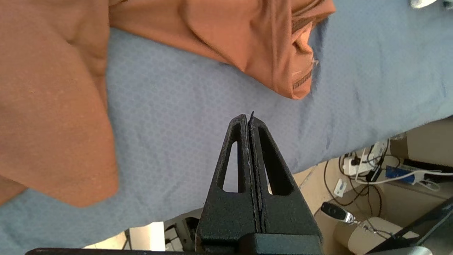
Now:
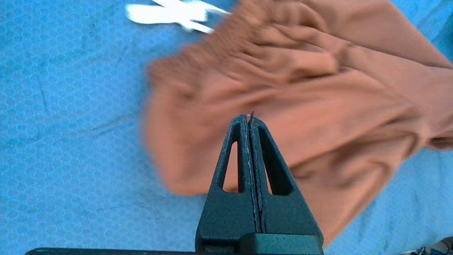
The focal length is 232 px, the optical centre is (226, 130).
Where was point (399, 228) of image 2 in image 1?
[340, 126]
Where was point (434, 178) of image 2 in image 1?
[376, 77]
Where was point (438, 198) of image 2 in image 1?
[379, 97]
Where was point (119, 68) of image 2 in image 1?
out of view
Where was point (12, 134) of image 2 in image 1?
out of view
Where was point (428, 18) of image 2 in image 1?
out of view
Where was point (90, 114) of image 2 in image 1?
out of view
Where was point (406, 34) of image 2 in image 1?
out of view
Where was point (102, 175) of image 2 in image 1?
out of view
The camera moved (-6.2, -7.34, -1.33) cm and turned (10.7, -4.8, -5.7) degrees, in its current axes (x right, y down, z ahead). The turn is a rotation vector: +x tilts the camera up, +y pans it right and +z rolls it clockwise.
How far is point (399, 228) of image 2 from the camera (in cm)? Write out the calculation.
Match in image 1: (340, 126)
Lens distortion: small
Without the rotation = (340, 126) rotated by (-10.7, 4.8, 5.7) degrees = (365, 184)
Shift in y = 184 - 228 = -44 px
Pixels from centre = 184 - 130 = 54 px
Depth = (focal length * move down - pixels from centre * move ahead) / shift = (232 * (-7.34) - 54 * (-1.33)) / (-44) = (-1702.88 - (-71.82)) / (-44) = -1631.06 / (-44) = 37.1 cm
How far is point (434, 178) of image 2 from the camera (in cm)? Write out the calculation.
Match in image 1: (376, 77)
Lens distortion: small
Without the rotation = (376, 77) rotated by (-10.7, 4.8, 5.7) degrees = (404, 136)
Shift in y = 136 - 178 = -42 px
Pixels from centre = 136 - 130 = 6 px
Depth = (focal length * move down - pixels from centre * move ahead) / shift = (232 * (-7.34) - 6 * (-1.33)) / (-42) = (-1702.88 - (-7.98)) / (-42) = -1694.9 / (-42) = 40.4 cm
